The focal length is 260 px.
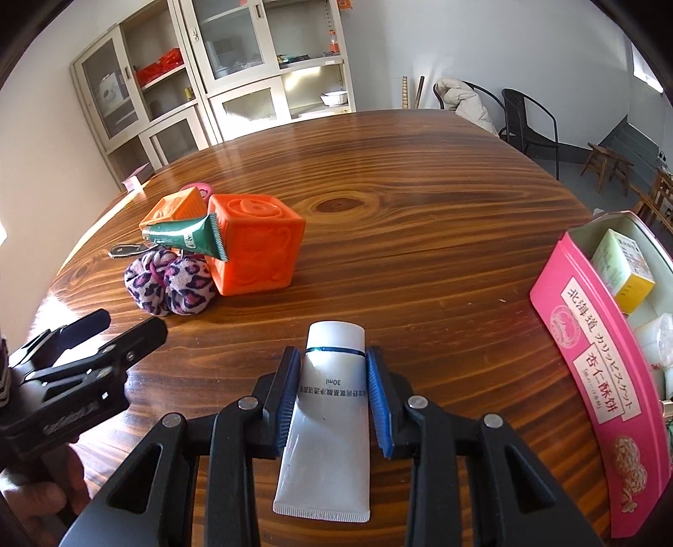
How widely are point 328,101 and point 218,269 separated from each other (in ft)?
5.178

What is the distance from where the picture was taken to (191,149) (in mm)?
1363

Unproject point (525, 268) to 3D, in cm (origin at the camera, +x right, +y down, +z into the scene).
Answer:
(15.1, -1.4, 16.0)

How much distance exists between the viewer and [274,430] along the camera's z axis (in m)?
0.068

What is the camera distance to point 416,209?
22.3 centimetres

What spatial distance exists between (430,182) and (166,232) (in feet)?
0.846

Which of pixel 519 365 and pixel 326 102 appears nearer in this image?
pixel 519 365

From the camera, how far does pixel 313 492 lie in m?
0.072

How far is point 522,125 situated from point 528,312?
2007 mm

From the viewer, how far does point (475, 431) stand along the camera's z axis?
64mm

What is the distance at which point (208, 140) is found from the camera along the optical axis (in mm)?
1244

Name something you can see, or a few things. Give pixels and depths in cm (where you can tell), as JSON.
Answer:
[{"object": "round wooden table", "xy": [420, 218], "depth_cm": 21.4}, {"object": "pink biscuit box", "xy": [589, 378]}, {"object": "white tube", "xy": [330, 404], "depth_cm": 9.5}, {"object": "yellow box", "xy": [626, 269]}]

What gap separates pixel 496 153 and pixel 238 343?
1.383ft

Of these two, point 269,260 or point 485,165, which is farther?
point 485,165

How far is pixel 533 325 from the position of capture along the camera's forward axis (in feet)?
0.427

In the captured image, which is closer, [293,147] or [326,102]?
[293,147]

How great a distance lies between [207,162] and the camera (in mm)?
453

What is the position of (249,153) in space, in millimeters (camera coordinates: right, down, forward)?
(-152, -250, 423)
